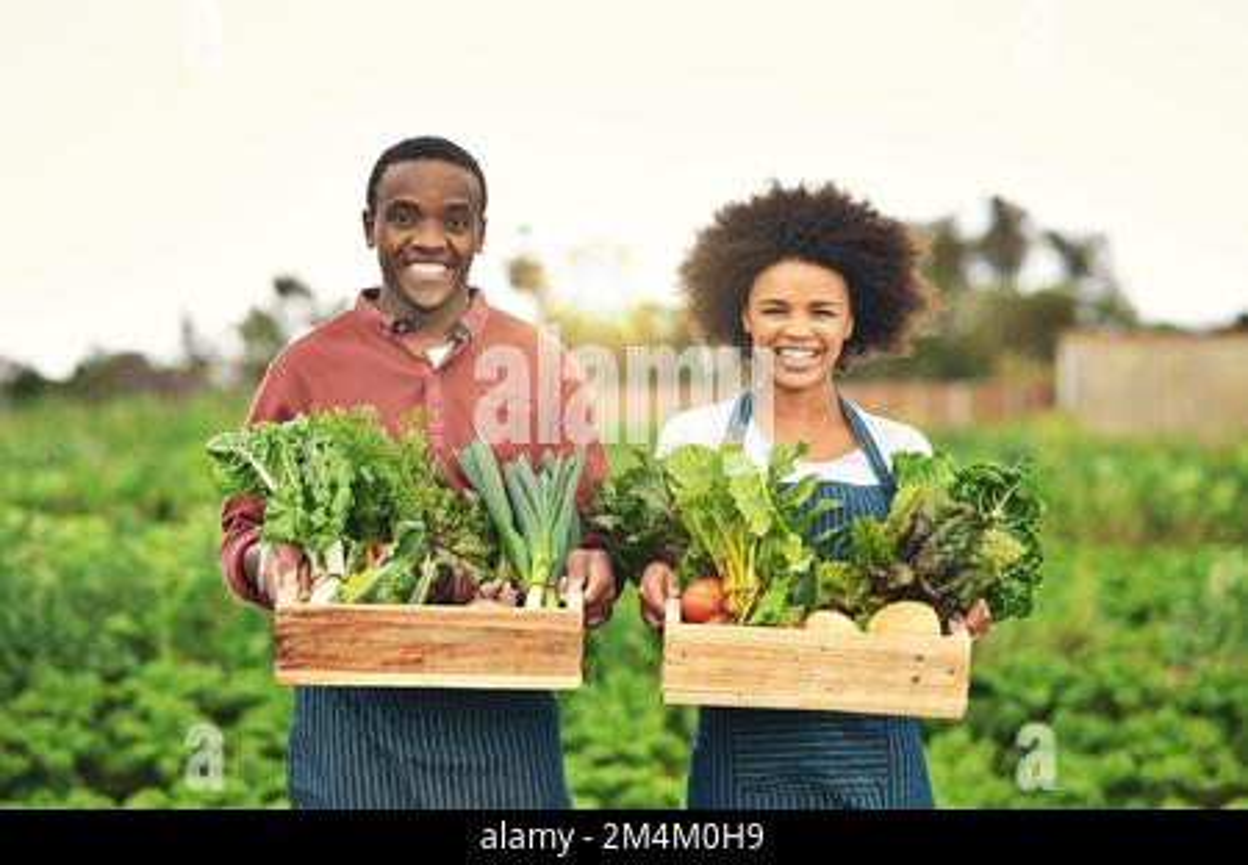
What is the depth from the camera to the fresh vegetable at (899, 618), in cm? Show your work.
Edge pixels: (866, 623), (940, 624)
Physical size parallel to the image plane ~ 13.8 cm
Size in the image = sqrt((940 - 866)**2 + (624 - 623)**2) = 74 px
Focal length ~ 1680 px
Depth = focal length * physical size / size in the image = 1680 * 13.8 / 74 = 313.3 cm
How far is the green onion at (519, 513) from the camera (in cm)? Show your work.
Edge pixels: (526, 454), (526, 606)
Physical size parallel to the image plane ~ 30.4 cm
Size in the image = 606 - 454 = 152 px
Depth = focal length * physical size / size in the image = 1680 * 30.4 / 152 = 336.0 cm
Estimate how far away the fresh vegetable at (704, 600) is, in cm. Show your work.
Edge pixels: (703, 578), (703, 623)
Physical size parallel to the image plane ~ 8.8 cm
Size in the image = 623 - 578 = 45 px
Depth = focal length * physical size / size in the image = 1680 * 8.8 / 45 = 328.5 cm
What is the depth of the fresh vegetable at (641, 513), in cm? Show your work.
Edge pixels: (631, 445), (673, 566)
Physical size parallel to the image plane ~ 25.9 cm
Size in the image = sqrt((673 - 631)**2 + (566 - 445)**2) = 128 px
Depth = focal length * physical size / size in the image = 1680 * 25.9 / 128 = 339.9 cm
